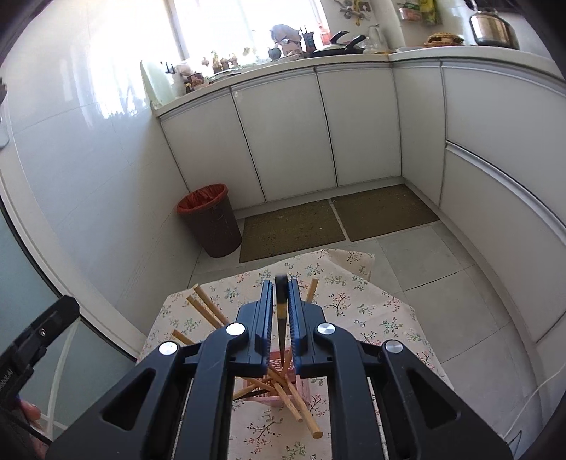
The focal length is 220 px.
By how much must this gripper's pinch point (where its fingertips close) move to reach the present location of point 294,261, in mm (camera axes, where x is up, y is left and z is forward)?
(-30, -35, 395)

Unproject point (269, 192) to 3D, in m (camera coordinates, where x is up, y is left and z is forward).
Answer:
(0.229, 0.054, 1.182)

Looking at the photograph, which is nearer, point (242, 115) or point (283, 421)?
point (283, 421)

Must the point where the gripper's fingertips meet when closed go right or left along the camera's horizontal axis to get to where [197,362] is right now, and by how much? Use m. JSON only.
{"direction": "left", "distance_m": 0.031}

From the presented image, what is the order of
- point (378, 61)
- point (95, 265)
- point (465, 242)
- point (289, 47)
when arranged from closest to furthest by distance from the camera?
1. point (95, 265)
2. point (465, 242)
3. point (378, 61)
4. point (289, 47)

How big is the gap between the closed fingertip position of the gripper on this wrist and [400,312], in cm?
34.5

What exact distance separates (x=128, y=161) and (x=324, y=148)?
2.965 feet

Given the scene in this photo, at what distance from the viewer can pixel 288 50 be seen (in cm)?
107.8

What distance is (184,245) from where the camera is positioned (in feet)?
3.304

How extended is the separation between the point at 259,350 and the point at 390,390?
1.87 inches

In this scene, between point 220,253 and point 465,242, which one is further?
point 220,253

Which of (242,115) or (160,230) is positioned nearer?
(160,230)

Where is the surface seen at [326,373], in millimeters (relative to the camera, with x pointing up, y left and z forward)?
(-50, -17, 66)

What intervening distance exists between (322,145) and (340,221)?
39.5 centimetres

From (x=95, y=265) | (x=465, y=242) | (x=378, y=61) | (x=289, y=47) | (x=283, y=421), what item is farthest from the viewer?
(x=289, y=47)

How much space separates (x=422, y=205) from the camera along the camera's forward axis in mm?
974

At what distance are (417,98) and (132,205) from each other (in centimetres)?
125.5

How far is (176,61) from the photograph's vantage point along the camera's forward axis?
3.489 ft

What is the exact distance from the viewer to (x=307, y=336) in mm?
77

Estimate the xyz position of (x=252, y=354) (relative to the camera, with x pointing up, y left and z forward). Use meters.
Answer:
(-0.042, 0.010, 0.067)

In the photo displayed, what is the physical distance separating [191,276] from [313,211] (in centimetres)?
72.8

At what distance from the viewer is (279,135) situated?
988 mm

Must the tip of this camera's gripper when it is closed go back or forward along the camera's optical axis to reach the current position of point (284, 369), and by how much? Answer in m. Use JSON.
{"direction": "forward", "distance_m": 0.133}

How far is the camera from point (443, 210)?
775 millimetres

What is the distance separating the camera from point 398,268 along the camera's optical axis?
74.2cm

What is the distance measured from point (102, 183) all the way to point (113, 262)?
10.30 inches

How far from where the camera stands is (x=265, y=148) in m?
1.025
